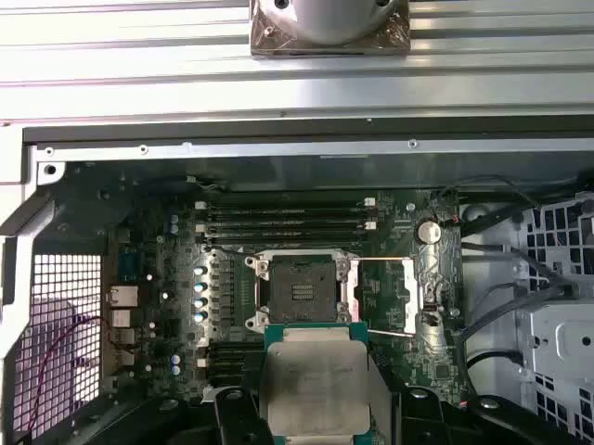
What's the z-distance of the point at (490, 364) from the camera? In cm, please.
33.3 cm.

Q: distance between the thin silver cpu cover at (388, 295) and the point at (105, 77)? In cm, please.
35.1 cm.

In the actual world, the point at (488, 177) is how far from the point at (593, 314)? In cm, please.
11.8 cm.

